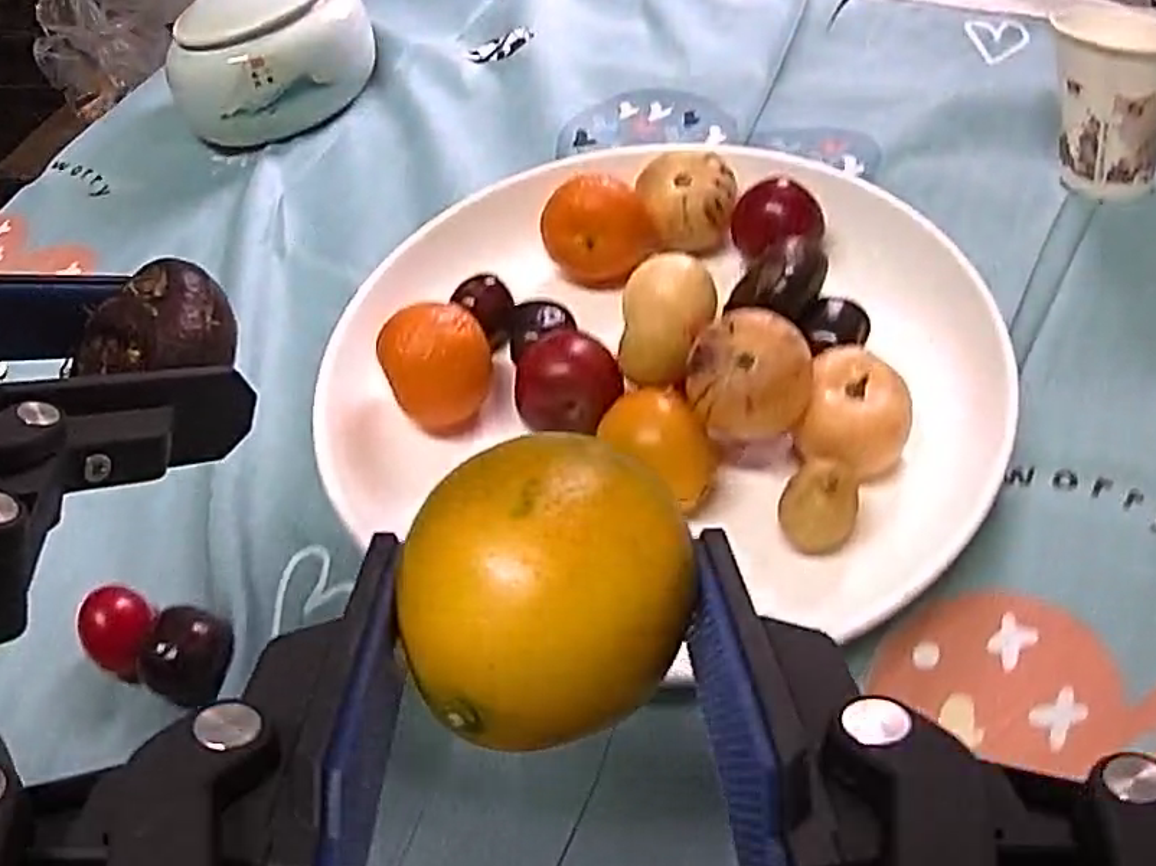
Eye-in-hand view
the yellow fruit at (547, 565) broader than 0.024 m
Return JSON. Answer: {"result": true}
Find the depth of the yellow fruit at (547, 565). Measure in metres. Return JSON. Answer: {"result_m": 0.095}
